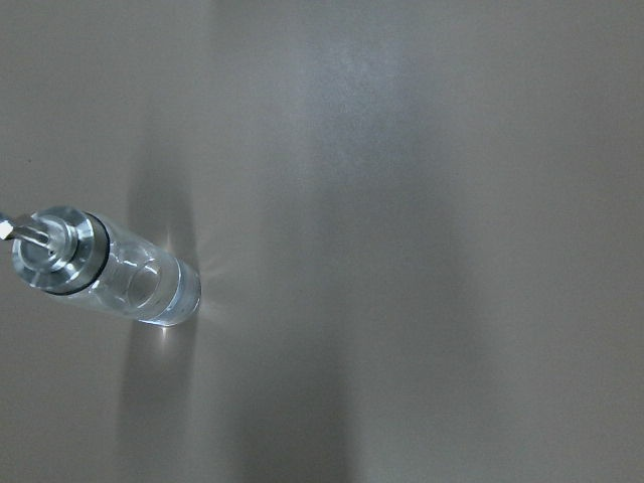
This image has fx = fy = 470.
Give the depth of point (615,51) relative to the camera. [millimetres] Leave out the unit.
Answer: 436
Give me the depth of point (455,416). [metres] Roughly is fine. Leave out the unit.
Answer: 0.38
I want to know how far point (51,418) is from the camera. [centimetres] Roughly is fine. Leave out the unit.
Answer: 41
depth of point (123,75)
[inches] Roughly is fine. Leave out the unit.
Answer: 19
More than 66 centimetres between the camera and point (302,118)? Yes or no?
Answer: No
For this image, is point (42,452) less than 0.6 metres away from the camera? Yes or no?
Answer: Yes
